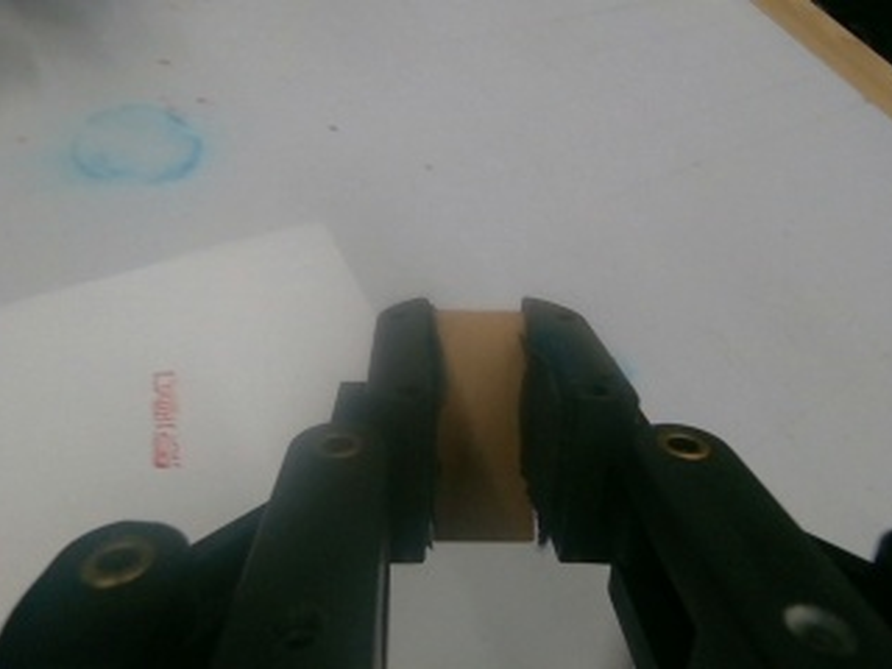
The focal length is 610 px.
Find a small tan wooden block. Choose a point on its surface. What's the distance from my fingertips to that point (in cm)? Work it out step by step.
Where the fingertips would meet: at (473, 380), depth ~ 11.2 cm
Small tan wooden block: at (480, 497), depth ~ 9.5 cm
Ahead = object depth - fingertip depth = 9.5 - 11.2 = -1.7 cm
Right of the fingertips ~ 0.0 cm
Down from the fingertips ~ 1.7 cm
Distance = sqrt(ahead**2 + right**2 + down**2) = sqrt((-1.7)**2 + 0.0**2 + 1.7**2) = 2.4 cm
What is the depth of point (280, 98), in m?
0.27
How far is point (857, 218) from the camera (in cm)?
29.4
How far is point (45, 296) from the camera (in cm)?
20.0
